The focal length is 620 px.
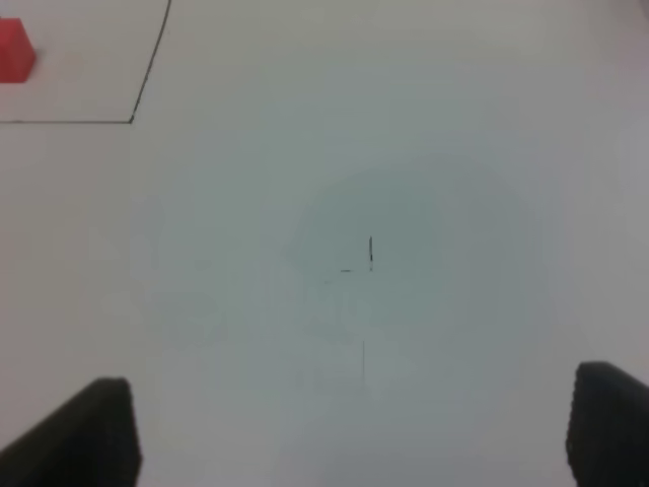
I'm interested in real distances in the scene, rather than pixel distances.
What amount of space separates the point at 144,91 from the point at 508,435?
42.1 centimetres

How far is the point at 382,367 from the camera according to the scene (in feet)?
1.30

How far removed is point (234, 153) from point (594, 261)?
291 mm

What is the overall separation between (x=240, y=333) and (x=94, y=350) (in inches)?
3.69

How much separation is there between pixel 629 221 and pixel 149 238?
359 mm

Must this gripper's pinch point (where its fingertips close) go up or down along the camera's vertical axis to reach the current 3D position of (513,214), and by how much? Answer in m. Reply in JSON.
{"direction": "up", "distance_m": 0.053}

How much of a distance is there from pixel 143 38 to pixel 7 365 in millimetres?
358

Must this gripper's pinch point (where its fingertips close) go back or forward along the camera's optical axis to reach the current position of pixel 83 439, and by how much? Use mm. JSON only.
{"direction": "back", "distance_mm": 23}

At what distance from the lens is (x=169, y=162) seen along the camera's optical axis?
1.670ft

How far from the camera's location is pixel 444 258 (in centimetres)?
44.8

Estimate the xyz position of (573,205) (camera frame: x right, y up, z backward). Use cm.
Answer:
(19.0, 3.0, -47.9)

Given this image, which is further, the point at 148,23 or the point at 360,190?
the point at 148,23

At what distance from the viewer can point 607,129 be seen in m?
0.53

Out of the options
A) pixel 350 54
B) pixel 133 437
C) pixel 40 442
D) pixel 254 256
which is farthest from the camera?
pixel 350 54

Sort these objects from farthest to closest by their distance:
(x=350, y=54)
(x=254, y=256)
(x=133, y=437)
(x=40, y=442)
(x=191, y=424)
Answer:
(x=350, y=54) → (x=254, y=256) → (x=191, y=424) → (x=133, y=437) → (x=40, y=442)

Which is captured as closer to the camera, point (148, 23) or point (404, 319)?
point (404, 319)

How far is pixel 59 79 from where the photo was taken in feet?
1.89

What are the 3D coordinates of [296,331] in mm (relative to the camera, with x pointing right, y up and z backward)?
(-20, -58, -411)

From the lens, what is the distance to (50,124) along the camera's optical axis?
539mm

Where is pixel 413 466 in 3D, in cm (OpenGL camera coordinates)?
(5.0, -12.8, -35.8)

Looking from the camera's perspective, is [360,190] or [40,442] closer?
[40,442]

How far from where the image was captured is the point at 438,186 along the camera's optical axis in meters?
0.49

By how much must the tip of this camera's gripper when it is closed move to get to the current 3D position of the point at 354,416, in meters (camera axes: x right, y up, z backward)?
(0.014, -0.074, -0.255)

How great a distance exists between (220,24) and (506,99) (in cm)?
29.3

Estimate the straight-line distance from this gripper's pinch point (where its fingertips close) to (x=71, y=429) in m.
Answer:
0.05

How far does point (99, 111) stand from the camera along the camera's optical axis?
0.55 meters

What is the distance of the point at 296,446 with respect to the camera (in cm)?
36.4
